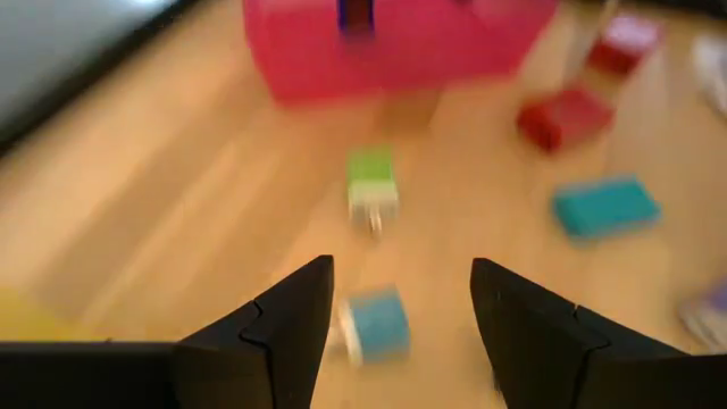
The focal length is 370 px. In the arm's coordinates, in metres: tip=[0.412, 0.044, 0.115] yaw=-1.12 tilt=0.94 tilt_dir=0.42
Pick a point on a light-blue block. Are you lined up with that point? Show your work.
Light-blue block: at (375, 324)
Spot straight below the gripper: (378, 352)
Gap right in the picture ≈ -0.002 m
Gap up in the picture ≈ 0.012 m
Picture right, in the arm's axes = (cos(yaw), sin(yaw)) = (cos(-1.12), sin(-1.12)) = (0.436, -0.900)
Picture up, in the arm's axes = (-sin(yaw), cos(yaw)) = (0.900, 0.436)
Move = gap right × picture right + gap up × picture up = -0.002 × (0.436, -0.900) + 0.012 × (0.900, 0.436) = (0.010, 0.007) m
Target = tip + move = (0.412, 0.044) + (0.010, 0.007) = (0.422, 0.051) m
Length of the move = √(0.010² + 0.007²) = 0.012 m
Lined up (within 0.02 m)? 0.012 < 0.02, so yes
